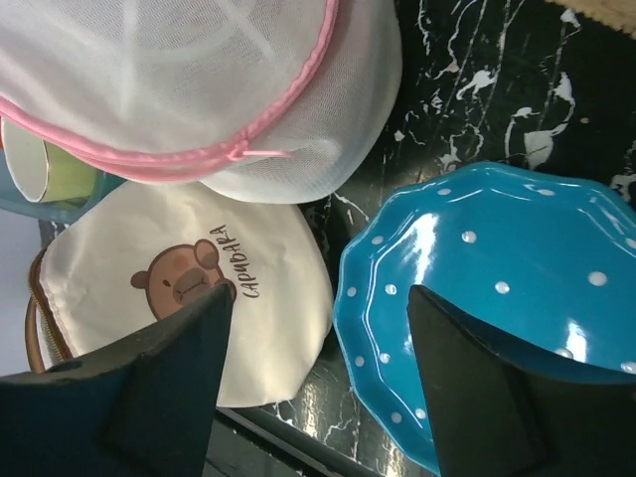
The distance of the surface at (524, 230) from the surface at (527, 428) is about 6.4 in.
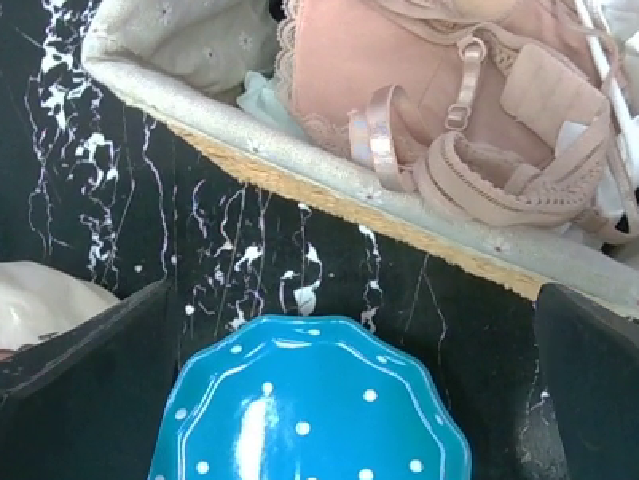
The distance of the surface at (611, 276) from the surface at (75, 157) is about 15.5 in.
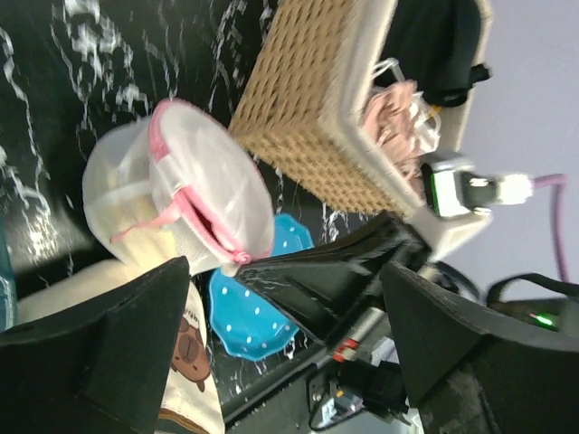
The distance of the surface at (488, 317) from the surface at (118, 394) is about 3.8 in.
